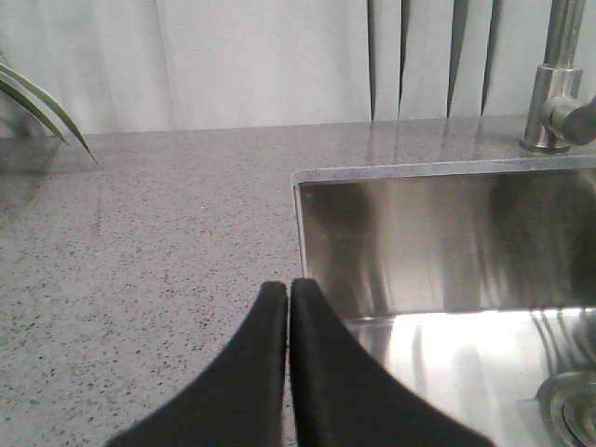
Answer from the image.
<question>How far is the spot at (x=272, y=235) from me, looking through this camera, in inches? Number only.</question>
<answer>14.8</answer>
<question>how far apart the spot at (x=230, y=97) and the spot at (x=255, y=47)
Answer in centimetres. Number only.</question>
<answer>7.6</answer>
